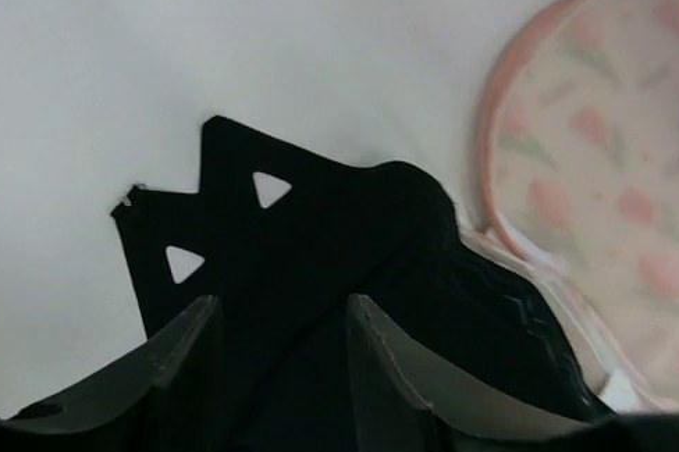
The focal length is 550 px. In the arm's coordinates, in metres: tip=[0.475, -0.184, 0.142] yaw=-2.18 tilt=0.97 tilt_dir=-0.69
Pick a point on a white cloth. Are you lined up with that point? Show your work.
White cloth: pixel (31, 59)
Going straight down, the gripper lands at: (260, 301)
Gap right in the picture ~ -0.109 m
Gap up in the picture ~ 0.116 m
Picture right, in the arm's axes = (cos(yaw), sin(yaw)) = (cos(-2.18), sin(-2.18)) = (-0.572, -0.820)
Picture up, in the arm's axes = (-sin(yaw), cos(yaw)) = (0.820, -0.572)
Move = gap right * picture right + gap up * picture up = -0.109 * (-0.572, -0.820) + 0.116 * (0.820, -0.572) = (0.157, 0.023) m
Target = tip + move = (0.475, -0.184) + (0.157, 0.023) = (0.632, -0.161) m
Distance to move = sqrt(0.157**2 + 0.023**2) = 0.159 m
Lined up (within 0.02 m)? 0.159 >= 0.02, so no
